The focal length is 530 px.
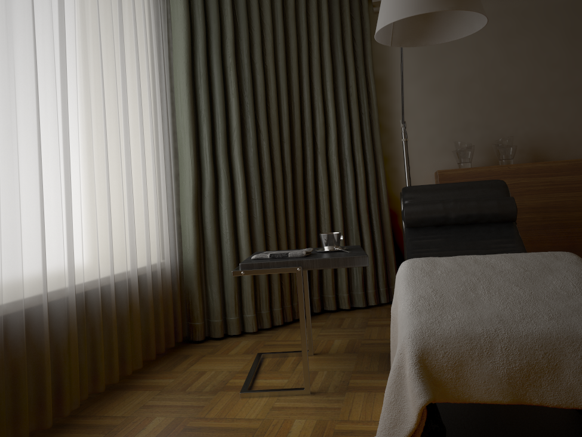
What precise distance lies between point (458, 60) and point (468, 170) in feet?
3.10

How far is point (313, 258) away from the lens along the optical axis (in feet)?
6.97

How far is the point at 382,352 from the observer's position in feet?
8.55

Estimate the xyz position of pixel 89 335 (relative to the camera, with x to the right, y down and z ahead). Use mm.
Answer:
(-817, 471, 2189)

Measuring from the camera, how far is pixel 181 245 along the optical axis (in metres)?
3.04

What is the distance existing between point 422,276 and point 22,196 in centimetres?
139

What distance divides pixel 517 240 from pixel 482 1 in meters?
2.08

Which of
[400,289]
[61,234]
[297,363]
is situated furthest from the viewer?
[297,363]

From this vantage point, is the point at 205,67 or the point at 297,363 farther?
the point at 205,67

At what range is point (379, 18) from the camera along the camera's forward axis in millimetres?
2071

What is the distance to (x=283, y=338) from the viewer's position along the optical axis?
3.02m

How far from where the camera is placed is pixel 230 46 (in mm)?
3098

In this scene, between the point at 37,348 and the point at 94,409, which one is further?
the point at 94,409

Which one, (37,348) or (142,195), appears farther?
(142,195)

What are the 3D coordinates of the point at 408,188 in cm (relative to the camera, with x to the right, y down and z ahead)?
(67, -17, 302)

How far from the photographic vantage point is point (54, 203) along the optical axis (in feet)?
6.39

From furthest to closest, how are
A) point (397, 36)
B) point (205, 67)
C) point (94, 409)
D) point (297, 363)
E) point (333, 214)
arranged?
point (333, 214) → point (205, 67) → point (297, 363) → point (397, 36) → point (94, 409)

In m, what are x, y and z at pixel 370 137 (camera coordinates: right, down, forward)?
(0.56, -0.58, 3.70)

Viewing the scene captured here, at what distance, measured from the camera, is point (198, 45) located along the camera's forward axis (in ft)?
9.87

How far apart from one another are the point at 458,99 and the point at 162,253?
7.94 ft

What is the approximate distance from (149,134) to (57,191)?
831 mm

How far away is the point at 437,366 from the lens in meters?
1.46

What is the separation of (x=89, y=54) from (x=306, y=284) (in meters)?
1.46
